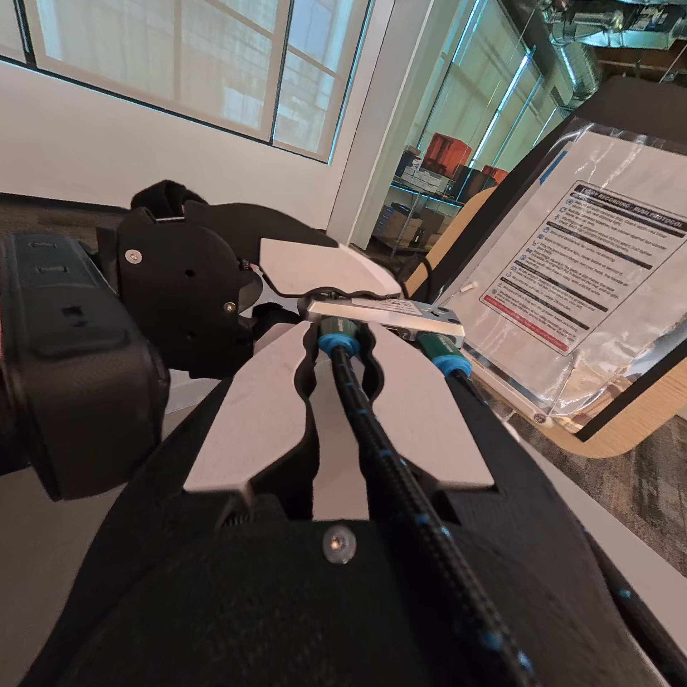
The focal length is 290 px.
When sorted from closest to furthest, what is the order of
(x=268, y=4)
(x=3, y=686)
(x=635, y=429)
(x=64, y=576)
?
(x=3, y=686)
(x=64, y=576)
(x=635, y=429)
(x=268, y=4)

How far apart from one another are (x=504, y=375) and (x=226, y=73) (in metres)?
3.013

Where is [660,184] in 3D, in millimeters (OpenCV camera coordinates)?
(344, -173, 313)

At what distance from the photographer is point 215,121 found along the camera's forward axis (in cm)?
234.7

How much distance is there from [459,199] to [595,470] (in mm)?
3510

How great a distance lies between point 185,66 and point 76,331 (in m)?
2.993

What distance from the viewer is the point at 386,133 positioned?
2.863 m

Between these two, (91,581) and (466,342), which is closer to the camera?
(91,581)

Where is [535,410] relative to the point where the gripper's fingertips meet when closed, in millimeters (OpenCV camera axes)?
(231, 87, 201)

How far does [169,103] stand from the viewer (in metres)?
2.114

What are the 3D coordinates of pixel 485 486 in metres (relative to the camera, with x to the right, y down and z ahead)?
(0.031, 0.031, 0.063)

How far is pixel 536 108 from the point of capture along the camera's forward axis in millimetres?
4956

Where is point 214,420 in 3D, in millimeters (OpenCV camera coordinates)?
(-36, 21, 79)

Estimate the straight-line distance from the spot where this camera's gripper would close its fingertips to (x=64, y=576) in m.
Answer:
0.286

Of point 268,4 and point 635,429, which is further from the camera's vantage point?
point 268,4

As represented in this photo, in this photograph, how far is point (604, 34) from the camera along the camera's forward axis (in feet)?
9.525

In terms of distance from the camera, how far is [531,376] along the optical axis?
36.2cm

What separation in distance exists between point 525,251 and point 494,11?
4936mm

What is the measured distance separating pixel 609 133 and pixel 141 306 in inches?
20.21

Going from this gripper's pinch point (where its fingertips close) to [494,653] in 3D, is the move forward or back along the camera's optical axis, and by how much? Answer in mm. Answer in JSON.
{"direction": "back", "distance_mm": 106}

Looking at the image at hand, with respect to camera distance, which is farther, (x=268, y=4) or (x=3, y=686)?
(x=268, y=4)

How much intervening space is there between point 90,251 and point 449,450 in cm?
15.5

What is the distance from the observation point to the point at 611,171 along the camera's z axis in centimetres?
33.8

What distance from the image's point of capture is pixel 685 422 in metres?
2.742

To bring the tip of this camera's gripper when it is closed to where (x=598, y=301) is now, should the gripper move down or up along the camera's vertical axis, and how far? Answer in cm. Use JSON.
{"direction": "up", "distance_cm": 4.2}

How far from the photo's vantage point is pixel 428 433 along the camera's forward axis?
7.5 centimetres

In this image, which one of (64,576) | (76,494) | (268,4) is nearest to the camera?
(76,494)
